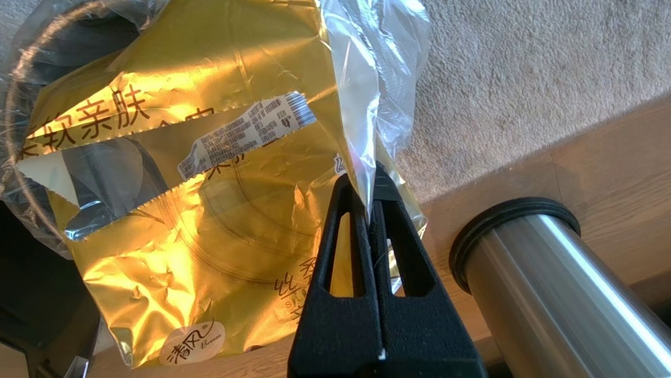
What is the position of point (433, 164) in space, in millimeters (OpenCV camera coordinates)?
(148, -37, 561)

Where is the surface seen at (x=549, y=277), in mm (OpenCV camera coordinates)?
(300, 124, 514)

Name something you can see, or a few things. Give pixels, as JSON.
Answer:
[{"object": "gold wrapper", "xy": [194, 227]}]

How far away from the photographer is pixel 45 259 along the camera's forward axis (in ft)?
1.433

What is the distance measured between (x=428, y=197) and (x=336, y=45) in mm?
512

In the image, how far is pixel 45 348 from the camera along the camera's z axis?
0.392m

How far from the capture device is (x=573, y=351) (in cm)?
43.6

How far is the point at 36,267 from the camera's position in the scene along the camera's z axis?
420 mm

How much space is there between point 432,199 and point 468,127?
0.129 metres

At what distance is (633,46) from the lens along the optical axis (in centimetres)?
48.4

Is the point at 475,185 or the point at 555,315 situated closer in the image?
the point at 555,315

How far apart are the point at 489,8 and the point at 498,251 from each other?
360 millimetres

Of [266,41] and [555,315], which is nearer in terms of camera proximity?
[266,41]

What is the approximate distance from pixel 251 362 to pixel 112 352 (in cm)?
27.4

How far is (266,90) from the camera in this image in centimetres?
11.1

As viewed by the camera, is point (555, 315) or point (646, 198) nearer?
point (555, 315)

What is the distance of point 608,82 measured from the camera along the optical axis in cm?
50.8

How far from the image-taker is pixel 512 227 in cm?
60.2
